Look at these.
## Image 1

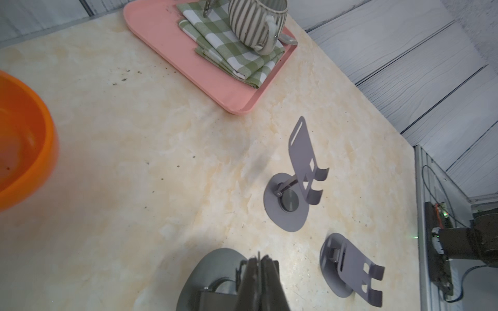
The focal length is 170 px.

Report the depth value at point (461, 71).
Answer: 438 mm.
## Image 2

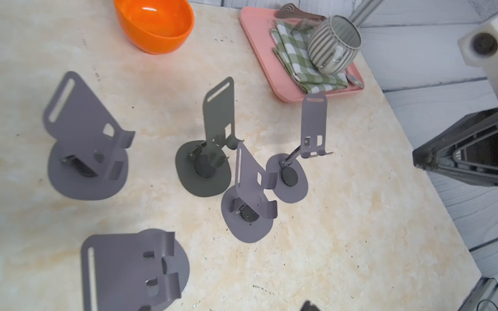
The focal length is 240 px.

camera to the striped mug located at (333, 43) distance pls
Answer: 506 mm.
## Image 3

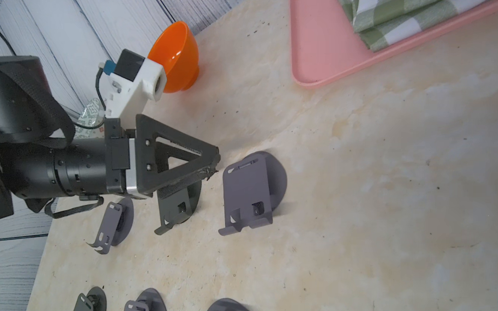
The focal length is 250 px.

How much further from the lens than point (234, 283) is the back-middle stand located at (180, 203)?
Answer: 74 mm.
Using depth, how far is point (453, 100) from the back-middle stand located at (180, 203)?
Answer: 297 mm.
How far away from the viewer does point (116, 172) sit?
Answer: 204 mm.
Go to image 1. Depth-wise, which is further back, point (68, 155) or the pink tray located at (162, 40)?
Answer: The pink tray located at (162, 40).
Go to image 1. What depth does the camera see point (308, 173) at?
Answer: 210 mm.
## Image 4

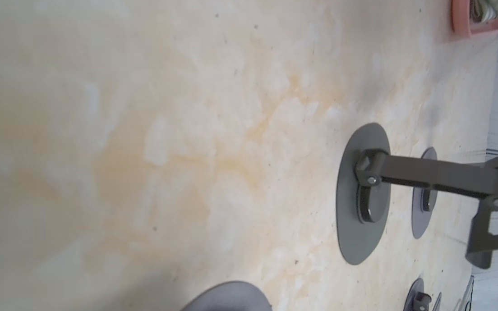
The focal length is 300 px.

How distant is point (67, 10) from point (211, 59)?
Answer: 39 mm.
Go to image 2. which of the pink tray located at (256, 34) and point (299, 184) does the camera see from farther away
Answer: The pink tray located at (256, 34).
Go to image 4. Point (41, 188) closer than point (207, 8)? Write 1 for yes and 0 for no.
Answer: 1
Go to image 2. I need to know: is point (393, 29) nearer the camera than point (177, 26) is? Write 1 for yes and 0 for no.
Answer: 0
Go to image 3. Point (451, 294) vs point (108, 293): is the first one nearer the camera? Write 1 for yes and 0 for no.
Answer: 1
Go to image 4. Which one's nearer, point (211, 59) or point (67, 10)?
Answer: Point (67, 10).
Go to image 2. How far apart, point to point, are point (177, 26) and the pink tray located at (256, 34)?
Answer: 196 mm.
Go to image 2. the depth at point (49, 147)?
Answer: 250 mm.
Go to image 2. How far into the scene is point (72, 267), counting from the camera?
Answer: 217 mm.
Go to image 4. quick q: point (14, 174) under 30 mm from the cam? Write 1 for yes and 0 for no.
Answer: 0
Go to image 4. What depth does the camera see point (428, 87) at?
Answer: 278 mm.
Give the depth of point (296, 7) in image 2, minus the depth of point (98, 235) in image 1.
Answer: 422 mm.
